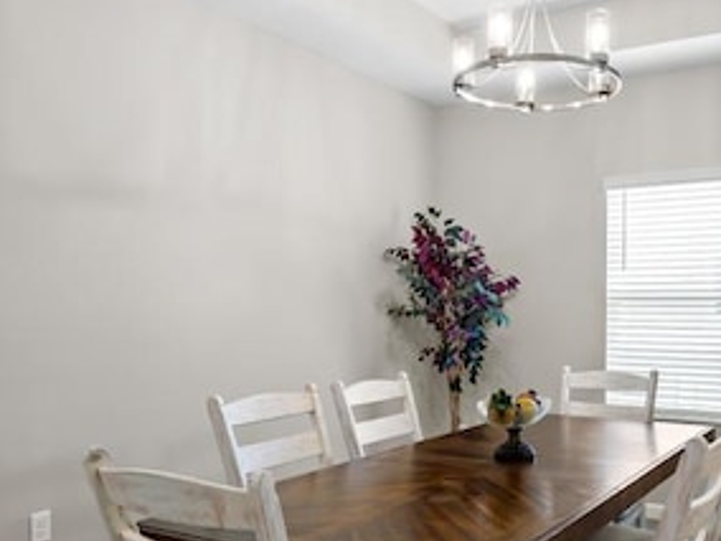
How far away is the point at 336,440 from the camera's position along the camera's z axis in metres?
4.68

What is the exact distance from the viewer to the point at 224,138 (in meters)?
3.91

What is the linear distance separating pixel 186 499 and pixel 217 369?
249 centimetres

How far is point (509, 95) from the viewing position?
4707mm

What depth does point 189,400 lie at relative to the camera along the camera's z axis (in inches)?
145

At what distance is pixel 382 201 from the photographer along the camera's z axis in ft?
16.0

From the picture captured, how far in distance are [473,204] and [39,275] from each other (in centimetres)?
280

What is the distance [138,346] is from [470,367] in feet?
6.84

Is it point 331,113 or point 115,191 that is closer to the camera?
point 115,191

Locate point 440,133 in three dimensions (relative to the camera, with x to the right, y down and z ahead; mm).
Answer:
(574, -932, 5317)

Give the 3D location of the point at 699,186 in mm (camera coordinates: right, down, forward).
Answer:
(1951, -484, 4203)

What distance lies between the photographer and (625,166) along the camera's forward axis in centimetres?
445

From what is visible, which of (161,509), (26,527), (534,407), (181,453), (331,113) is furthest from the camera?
(331,113)

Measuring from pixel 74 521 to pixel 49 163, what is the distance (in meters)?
1.41

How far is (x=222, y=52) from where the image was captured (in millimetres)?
3916

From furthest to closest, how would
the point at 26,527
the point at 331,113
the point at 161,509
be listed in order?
1. the point at 331,113
2. the point at 26,527
3. the point at 161,509

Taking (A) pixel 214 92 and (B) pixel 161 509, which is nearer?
(B) pixel 161 509

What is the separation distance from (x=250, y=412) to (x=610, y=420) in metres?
1.51

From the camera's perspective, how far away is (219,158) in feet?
12.7

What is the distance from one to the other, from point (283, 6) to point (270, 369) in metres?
1.78

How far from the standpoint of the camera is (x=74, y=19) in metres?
3.34

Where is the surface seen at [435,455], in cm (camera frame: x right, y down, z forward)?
(25, 60, 245)

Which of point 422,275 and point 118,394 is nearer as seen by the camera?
point 118,394
